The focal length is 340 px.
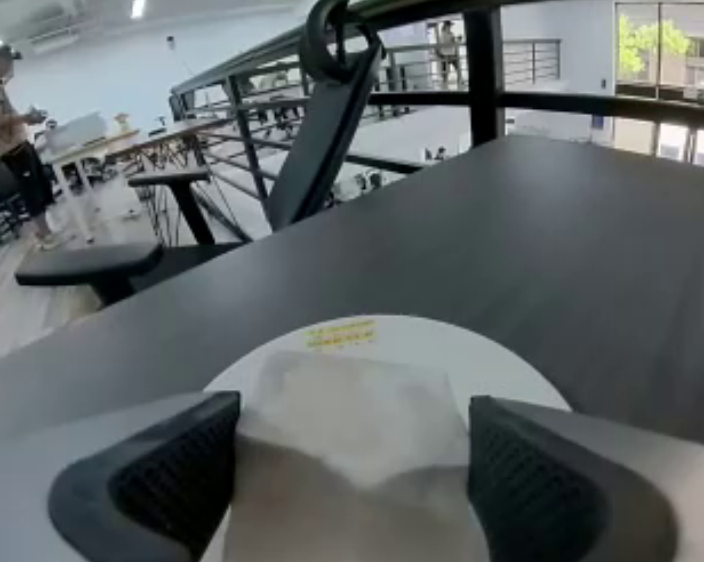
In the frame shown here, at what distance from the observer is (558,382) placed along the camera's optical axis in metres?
0.14

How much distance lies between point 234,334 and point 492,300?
15.0 centimetres

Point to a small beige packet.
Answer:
(355, 531)

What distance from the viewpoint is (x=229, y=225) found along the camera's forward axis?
84.89 inches

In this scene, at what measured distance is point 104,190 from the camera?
4280 mm

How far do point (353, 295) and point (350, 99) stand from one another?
37.3 cm

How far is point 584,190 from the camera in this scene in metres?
0.28

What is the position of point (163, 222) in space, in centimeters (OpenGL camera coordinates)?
(-160.7, 46.5, -271.6)

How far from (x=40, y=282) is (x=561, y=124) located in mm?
7604

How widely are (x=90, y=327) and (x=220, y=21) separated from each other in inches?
277.66

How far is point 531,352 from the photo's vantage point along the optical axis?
0.506ft

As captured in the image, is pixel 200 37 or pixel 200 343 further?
pixel 200 37

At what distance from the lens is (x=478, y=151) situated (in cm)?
40.7

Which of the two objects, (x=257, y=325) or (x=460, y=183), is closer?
(x=257, y=325)

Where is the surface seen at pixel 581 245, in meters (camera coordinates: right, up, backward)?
(0.160, 0.021, -0.214)

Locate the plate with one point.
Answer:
(394, 346)

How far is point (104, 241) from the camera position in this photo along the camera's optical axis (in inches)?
100.88

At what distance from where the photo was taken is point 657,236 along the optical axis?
20.4 centimetres

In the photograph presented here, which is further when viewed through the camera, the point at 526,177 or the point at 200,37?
the point at 200,37
